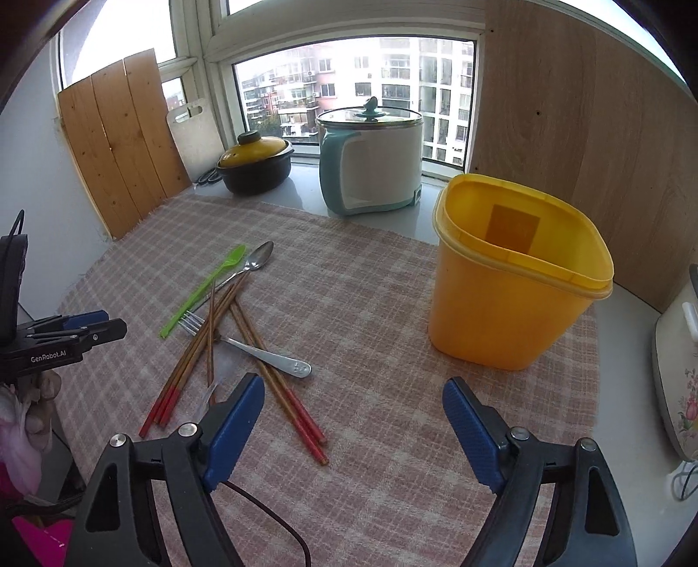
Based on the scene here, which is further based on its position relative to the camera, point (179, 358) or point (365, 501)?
point (179, 358)

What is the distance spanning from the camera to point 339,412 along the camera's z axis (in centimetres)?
22.0

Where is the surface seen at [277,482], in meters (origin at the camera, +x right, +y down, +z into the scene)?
(-0.061, 0.148, 0.180)

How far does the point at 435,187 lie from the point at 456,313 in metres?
0.38

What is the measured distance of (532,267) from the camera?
12.7cm

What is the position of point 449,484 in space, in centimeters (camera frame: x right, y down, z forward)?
(7.9, 14.6, 17.0)

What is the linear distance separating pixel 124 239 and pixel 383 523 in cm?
72.1

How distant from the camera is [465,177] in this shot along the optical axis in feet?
0.65

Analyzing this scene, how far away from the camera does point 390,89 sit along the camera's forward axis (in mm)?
419

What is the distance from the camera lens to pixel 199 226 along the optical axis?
43.6 cm

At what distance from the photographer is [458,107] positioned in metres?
0.39

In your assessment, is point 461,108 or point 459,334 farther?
point 461,108

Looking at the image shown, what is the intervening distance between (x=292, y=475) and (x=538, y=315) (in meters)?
0.23

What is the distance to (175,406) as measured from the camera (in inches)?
8.76

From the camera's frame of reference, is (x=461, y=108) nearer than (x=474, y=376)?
No

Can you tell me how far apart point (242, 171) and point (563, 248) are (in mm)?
513

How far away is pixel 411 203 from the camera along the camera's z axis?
419 mm

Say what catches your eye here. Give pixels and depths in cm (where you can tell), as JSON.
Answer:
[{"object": "yellow container", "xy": [515, 279], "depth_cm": 13.9}, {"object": "floral rice cooker", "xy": [675, 371]}]
